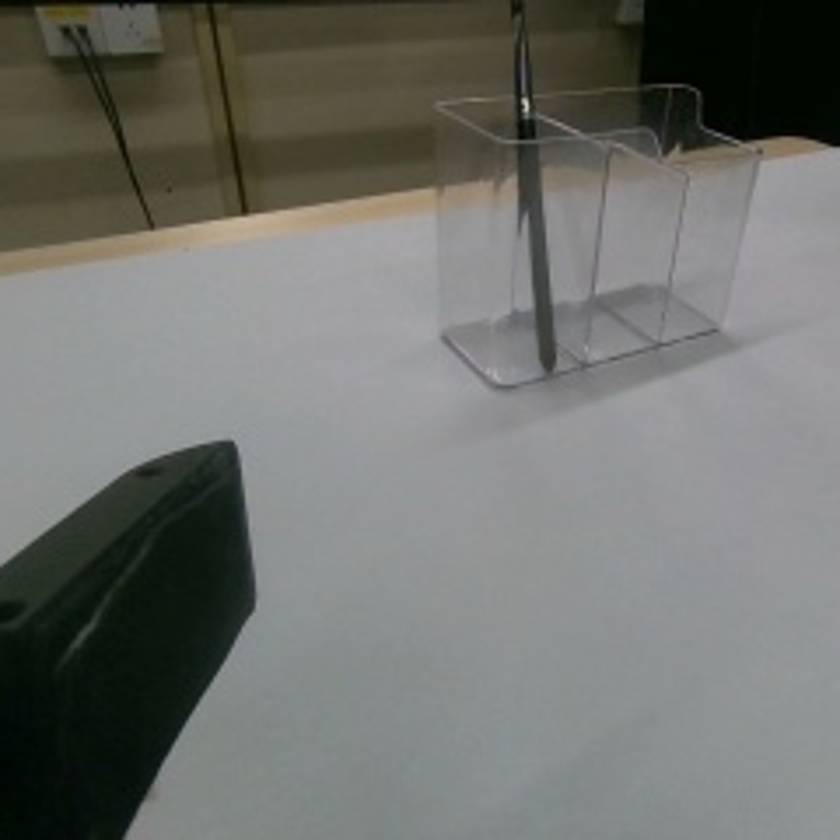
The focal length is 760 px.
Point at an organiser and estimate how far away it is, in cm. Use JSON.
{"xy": [645, 183], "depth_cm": 29.1}
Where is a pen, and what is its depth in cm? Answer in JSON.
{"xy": [533, 201], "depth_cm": 26.8}
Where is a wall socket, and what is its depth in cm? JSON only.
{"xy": [134, 40], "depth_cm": 121.4}
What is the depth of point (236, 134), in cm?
139.7
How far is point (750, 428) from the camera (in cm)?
29.9
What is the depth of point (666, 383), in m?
0.325
